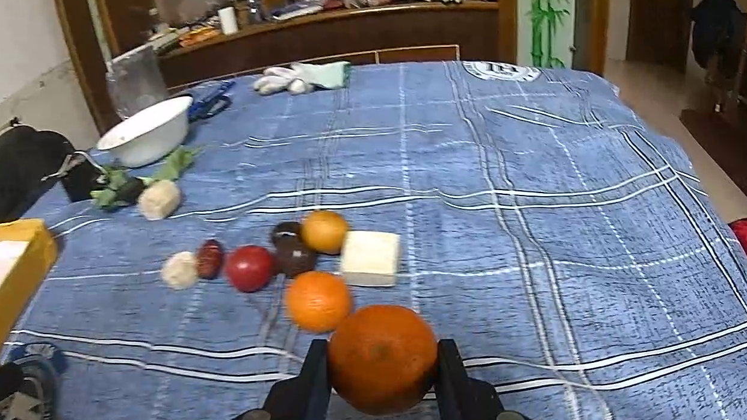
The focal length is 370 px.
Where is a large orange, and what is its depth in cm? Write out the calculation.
Pixel: (383, 351)
Endpoints: (328, 359), (437, 359)
Span in the image = 437 - 328 = 109 px
True span ≈ 3.1 cm
Depth = focal length * true span / span in the image = 370 * 3.1 / 109 = 10.5 cm
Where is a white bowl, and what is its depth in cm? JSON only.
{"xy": [155, 131], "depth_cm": 37.8}
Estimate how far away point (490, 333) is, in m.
0.188
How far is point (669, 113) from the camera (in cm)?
215.0
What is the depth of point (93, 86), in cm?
100.6
